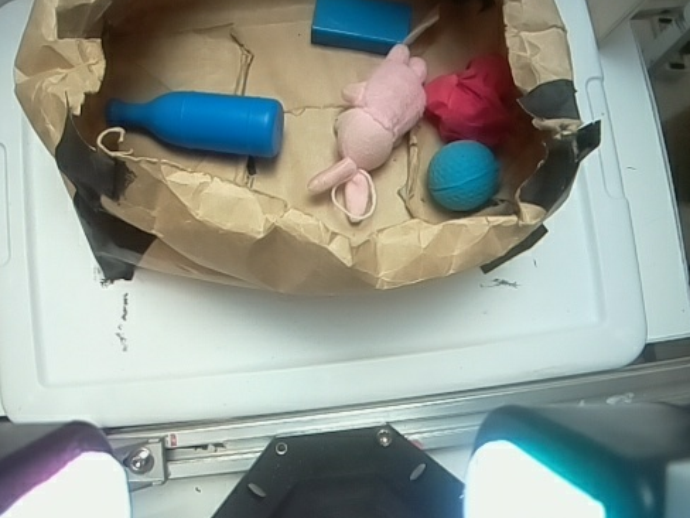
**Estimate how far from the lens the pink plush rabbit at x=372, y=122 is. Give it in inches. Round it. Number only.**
10

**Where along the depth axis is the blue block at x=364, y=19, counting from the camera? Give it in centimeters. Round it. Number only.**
29

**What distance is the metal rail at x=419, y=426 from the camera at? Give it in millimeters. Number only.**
276

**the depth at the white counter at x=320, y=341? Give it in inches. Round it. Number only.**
11

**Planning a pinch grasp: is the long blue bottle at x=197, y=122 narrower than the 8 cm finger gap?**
yes

